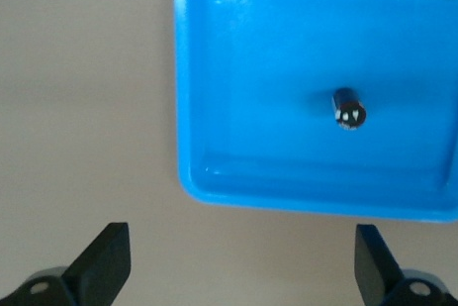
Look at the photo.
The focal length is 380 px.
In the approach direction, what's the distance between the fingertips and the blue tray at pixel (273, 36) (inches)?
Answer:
9.8 inches.
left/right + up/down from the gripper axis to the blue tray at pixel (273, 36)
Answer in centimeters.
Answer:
Right: 1.8 centimeters, then up: 10.8 centimeters.
